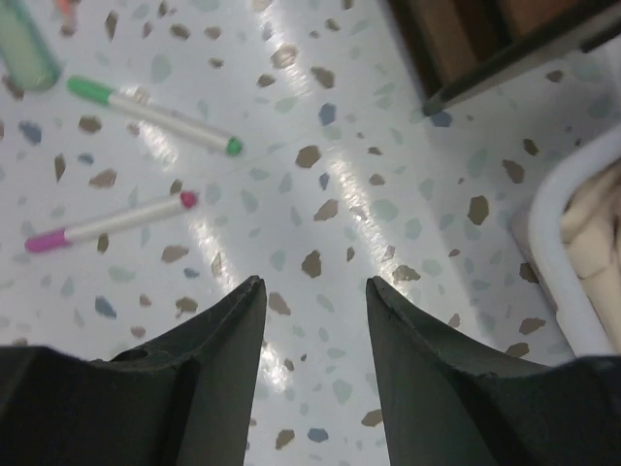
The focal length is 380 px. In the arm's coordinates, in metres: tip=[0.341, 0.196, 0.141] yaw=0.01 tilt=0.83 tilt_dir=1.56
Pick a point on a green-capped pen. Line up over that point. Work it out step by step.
Green-capped pen: pixel (150, 116)
Going straight down, the gripper lands at: (312, 255)
Gap right in the picture ≈ -0.114 m
Gap up in the picture ≈ 0.099 m
Picture right, in the arm's axes = (cos(yaw), sin(yaw)) = (cos(0.01), sin(0.01)) = (1.000, 0.010)
Picture up, in the arm's axes = (-sin(yaw), cos(yaw)) = (-0.010, 1.000)
Move = gap right × picture right + gap up × picture up = -0.114 × (1.000, 0.010) + 0.099 × (-0.010, 1.000) = (-0.115, 0.098) m
New position = tip + move = (0.341, 0.196) + (-0.115, 0.098) = (0.226, 0.294) m
Distance to move = √((-0.115)² + 0.098²) = 0.151 m
Already lined up (within 0.02 m)? 0.151 ≥ 0.02, so no
